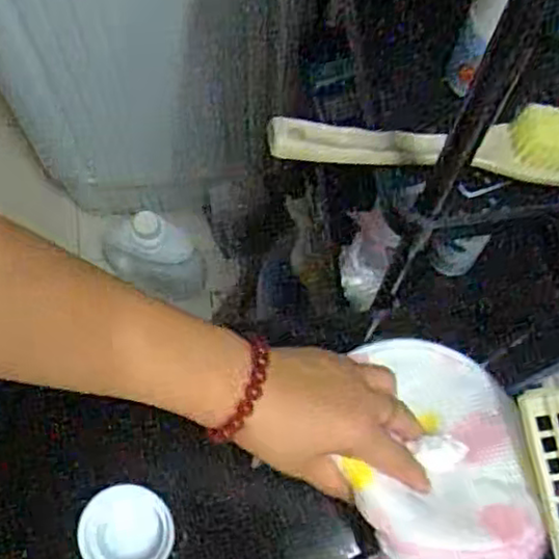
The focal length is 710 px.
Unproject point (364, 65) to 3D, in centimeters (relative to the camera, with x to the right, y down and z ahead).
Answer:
(10.3, -26.0, 91.2)

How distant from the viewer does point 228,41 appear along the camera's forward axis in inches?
35.60

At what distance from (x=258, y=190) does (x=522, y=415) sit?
1.937ft

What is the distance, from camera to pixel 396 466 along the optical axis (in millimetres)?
440

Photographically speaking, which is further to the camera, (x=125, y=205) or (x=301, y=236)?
(x=125, y=205)

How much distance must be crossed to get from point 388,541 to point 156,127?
77.4 centimetres

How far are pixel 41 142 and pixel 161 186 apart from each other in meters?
0.192

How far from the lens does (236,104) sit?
3.242 feet

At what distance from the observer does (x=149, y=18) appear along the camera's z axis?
0.897 m

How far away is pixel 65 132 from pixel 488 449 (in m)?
0.819

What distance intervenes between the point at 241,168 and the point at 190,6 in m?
0.224

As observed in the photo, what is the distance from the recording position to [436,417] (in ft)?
1.602

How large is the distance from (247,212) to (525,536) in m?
0.666

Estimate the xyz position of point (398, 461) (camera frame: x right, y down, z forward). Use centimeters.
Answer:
(7.5, 11.4, 44.1)

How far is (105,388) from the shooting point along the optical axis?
366mm

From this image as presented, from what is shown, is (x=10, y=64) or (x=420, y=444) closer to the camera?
(x=420, y=444)

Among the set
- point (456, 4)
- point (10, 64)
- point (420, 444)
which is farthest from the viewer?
point (10, 64)

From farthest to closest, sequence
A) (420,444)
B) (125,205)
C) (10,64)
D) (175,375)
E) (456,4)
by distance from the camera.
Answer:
(125,205), (10,64), (456,4), (420,444), (175,375)

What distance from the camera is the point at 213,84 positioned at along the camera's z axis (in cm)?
97.4

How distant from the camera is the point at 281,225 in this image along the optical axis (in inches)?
39.94

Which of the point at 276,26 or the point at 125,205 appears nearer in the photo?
the point at 276,26

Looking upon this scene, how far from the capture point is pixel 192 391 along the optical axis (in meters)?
0.379

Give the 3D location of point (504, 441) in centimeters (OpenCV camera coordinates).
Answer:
(15.4, 11.1, 48.6)
